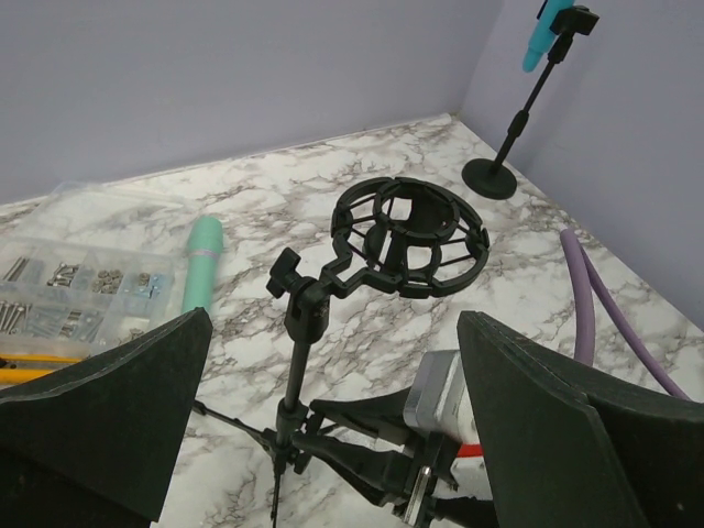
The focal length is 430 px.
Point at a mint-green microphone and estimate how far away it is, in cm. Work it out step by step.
Pixel: (206, 233)
Opposite edges: (190, 264), (217, 266)
Span in the image = √((217 - 190)² + (266 - 264)²) = 27 px
True span ≈ 3.3 cm
Depth = focal length · true span / span in the image = 430 · 3.3 / 27 = 52.6 cm
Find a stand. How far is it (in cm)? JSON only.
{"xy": [485, 176], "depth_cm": 83.3}
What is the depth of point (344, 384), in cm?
51.7
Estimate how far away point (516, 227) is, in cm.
77.1
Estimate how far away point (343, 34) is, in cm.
69.5
